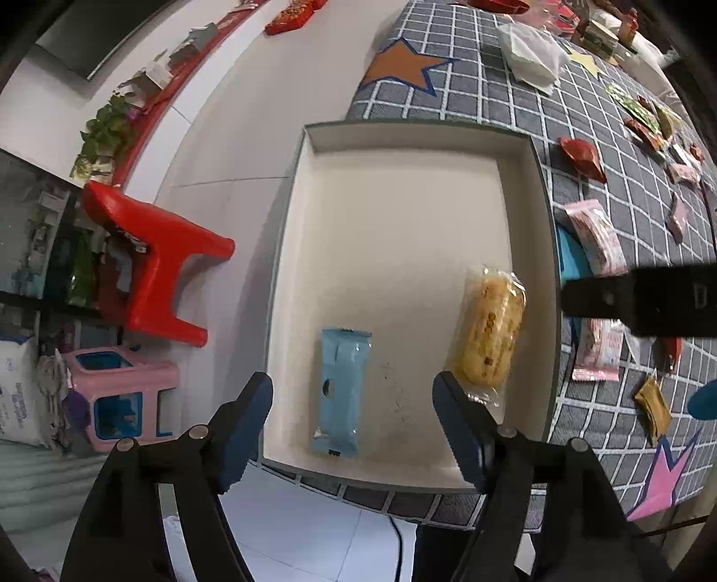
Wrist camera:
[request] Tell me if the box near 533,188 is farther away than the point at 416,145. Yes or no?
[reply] No
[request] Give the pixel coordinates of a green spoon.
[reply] Not in the image
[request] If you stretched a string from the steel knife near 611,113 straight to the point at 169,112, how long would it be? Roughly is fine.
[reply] Not found
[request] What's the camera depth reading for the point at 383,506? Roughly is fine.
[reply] 18 cm
